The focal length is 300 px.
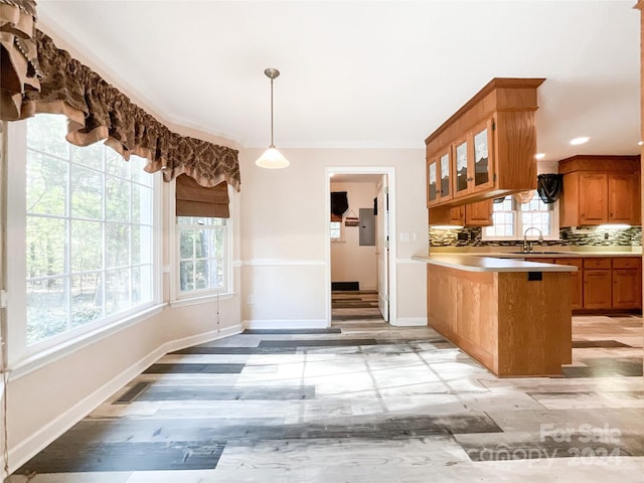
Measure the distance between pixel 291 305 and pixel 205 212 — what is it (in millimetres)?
1577

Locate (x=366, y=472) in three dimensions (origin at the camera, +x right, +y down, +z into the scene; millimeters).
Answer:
(217, 1120, 1474)

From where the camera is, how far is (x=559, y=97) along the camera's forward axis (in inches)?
106

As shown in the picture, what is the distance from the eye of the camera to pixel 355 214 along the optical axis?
22.3 ft

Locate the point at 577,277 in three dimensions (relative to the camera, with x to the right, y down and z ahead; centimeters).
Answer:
(375, 52, 446)

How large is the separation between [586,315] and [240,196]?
526 centimetres

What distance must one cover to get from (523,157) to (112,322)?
348 centimetres

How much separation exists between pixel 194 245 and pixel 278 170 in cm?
139

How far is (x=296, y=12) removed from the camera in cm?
169

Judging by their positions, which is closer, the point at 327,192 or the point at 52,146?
the point at 52,146

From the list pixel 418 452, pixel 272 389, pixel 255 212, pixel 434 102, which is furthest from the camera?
pixel 255 212

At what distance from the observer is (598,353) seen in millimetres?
2973

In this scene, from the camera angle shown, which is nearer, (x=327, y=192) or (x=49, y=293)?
(x=49, y=293)

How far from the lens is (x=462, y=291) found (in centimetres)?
306

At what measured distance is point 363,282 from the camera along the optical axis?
6809mm

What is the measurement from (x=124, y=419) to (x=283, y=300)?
2.20 metres

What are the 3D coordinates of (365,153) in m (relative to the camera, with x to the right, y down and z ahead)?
(0.57, -1.15, 3.97)

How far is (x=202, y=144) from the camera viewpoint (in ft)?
10.7

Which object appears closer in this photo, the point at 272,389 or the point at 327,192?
the point at 272,389

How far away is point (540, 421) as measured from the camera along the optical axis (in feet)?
6.12

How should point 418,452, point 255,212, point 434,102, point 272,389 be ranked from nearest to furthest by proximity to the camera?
point 418,452, point 272,389, point 434,102, point 255,212

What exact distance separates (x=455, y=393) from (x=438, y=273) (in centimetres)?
168

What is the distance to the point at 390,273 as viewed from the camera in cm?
404
